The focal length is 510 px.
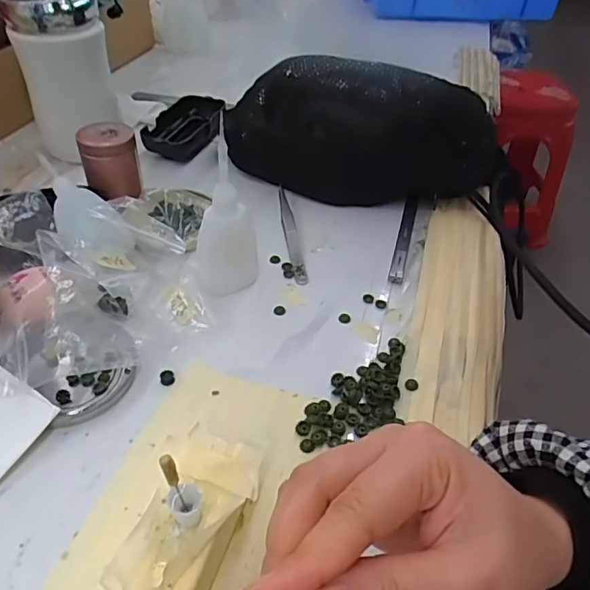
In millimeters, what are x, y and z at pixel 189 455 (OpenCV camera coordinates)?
(-51, 77, 248)

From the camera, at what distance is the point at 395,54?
1067mm

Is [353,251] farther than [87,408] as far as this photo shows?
Yes

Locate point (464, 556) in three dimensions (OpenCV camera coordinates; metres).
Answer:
(0.058, 0.089, 0.173)

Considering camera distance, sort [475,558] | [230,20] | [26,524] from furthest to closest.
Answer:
[230,20] → [26,524] → [475,558]

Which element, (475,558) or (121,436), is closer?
(475,558)

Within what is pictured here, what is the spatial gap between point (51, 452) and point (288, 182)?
306 millimetres

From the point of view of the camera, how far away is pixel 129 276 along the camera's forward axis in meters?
0.345

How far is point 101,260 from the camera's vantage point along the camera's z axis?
0.346 metres

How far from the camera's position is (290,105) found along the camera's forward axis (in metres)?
0.470

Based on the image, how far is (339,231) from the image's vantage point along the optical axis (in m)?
0.444

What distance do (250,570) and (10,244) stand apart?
0.912 feet

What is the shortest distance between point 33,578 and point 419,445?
187 millimetres

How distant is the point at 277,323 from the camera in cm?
36.4

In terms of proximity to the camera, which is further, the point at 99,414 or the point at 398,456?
the point at 99,414

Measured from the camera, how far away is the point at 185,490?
0.725ft

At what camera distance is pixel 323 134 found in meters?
0.466

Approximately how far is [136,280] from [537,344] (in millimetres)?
1295

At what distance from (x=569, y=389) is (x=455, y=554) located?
4.673 feet

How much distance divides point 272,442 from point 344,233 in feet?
0.694

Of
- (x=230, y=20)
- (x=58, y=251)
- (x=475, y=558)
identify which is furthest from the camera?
(x=230, y=20)

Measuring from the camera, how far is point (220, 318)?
353 mm

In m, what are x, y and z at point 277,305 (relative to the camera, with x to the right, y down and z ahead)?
(-0.013, 0.008, 0.372)
